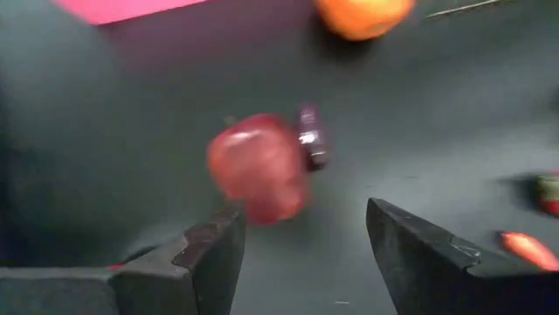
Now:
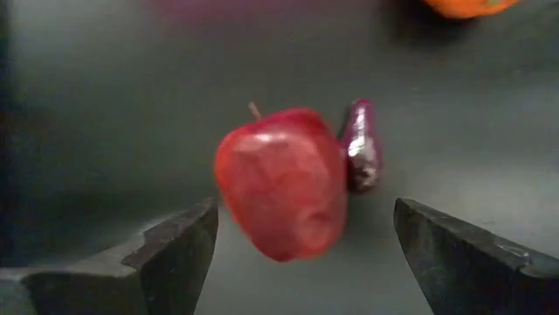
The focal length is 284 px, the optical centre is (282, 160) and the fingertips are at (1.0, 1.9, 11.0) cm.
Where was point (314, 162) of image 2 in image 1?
[281, 146]
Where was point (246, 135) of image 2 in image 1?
[231, 134]
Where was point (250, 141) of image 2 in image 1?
[235, 137]
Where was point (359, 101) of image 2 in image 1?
[304, 105]
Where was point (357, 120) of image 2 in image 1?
[306, 118]
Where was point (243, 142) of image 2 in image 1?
[230, 139]
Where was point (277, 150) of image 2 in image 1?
[255, 141]
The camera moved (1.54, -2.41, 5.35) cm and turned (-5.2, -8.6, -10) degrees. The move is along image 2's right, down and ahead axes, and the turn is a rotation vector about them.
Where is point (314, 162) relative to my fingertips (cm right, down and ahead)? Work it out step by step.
Match in image 1: (281, 146)
Lens distortion: small
With the camera's turn undone = (281, 146) rotated by (5.2, 8.6, 10) degrees = (329, 124)
Shift in y = 124 - 162 = -38 px
Pixels from centre = 124 - 160 = -36 px
Depth = (focal length * move down - pixels from centre * move ahead) / shift = (284 * (-2.41) - (-36) * 5.35) / (-38) = (-684.44 - (-192.6)) / (-38) = -491.84 / (-38) = 12.9 cm
Right of the camera = (x - centre x) * depth / focal length = (314 - 282) * 12.9 / 284 = 1.5 cm
Down from the camera = (y - centre y) * depth / focal length = (162 - 160) * 12.9 / 284 = 0.1 cm
Offset = (right, down, depth) - fingertips = (1.5, 0.1, 12.9) - (1.0, 1.9, 11.0) = (0.5, -1.8, 1.9) cm
Between the fingers? no
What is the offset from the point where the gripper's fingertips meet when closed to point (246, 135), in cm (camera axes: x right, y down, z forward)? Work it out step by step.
Match in image 1: (231, 134)
Lens distortion: small
With the camera's turn undone = (231, 134) rotated by (5.2, 8.6, 10) degrees = (281, 104)
Shift in x = 281 - 246 = 35 px
Pixels from centre = 281 - 282 = -1 px
Depth = (focal length * move right - pixels from centre * move ahead) / shift = (284 * 1.54 - (-1) * 5.35) / 35 = (437.36 - (-5.35)) / 35 = 442.71 / 35 = 12.6 cm
Right of the camera = (x - centre x) * depth / focal length = (246 - 282) * 12.6 / 284 = -1.6 cm
Down from the camera = (y - centre y) * depth / focal length = (135 - 160) * 12.6 / 284 = -1.1 cm
Offset = (right, down, depth) - fingertips = (-1.6, -1.1, 12.6) - (1.0, 1.9, 11.0) = (-2.6, -3.0, 1.6) cm
Between the fingers? no
